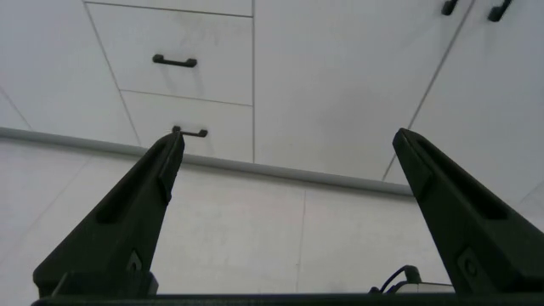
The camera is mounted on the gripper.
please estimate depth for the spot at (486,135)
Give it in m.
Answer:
Around 0.654 metres.
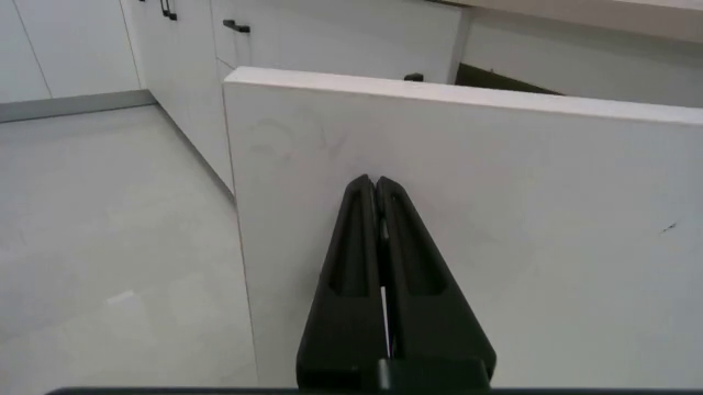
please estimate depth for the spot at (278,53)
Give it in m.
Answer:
Around 0.649 metres.
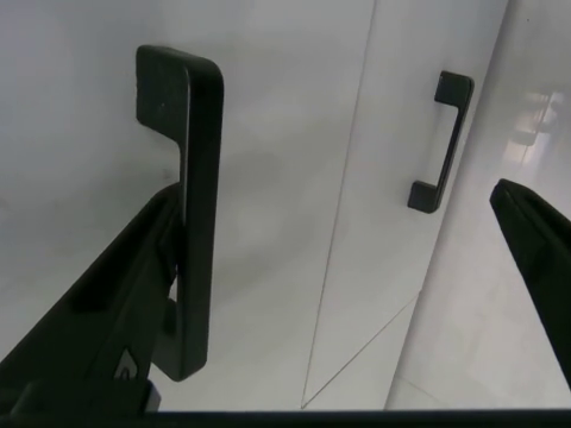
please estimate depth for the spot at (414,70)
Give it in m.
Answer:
Around 0.234 metres.
